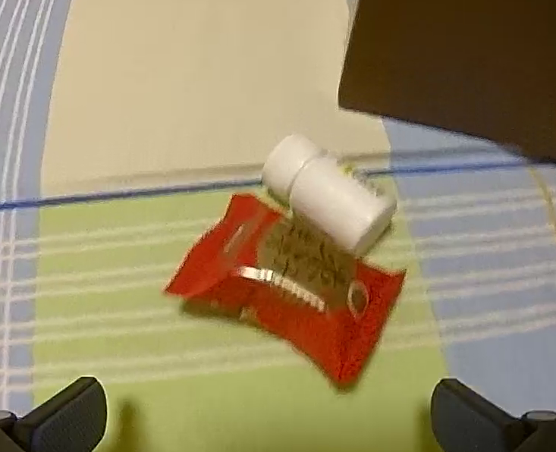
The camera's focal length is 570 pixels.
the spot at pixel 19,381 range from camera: 7.0 in.
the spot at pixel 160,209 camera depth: 8.4 in.
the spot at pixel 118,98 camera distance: 9.4 in.
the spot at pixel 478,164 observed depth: 9.3 in.
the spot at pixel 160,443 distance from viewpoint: 6.8 in.
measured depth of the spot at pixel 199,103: 9.4 in.
